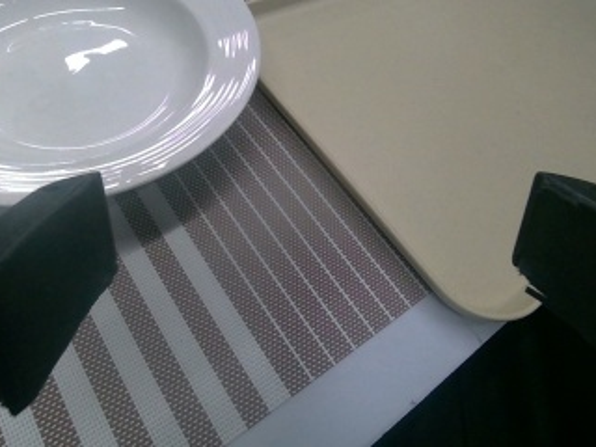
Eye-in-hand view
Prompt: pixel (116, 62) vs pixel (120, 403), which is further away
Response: pixel (116, 62)

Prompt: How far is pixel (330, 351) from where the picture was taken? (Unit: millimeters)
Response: around 190 mm

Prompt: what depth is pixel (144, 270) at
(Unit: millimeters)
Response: around 193 mm

